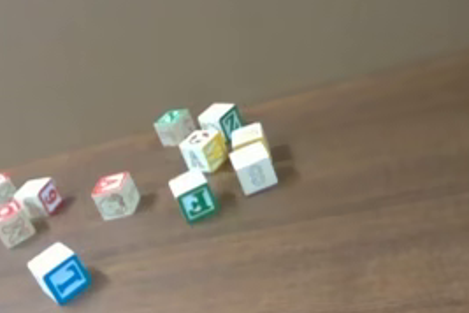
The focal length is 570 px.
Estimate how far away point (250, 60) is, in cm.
62.5
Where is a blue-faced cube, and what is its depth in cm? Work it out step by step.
Position in the image: (58, 269)
Edges: (44, 252), (76, 294)
Apparent span = sqrt((76 - 44)^2 + (294 - 252)^2) = 53 px
Real span: about 4.1 cm
Depth = focal length * real span / apparent span = 570 * 4.1 / 53 = 44.1 cm
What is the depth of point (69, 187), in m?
0.612
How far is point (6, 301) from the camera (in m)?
0.461
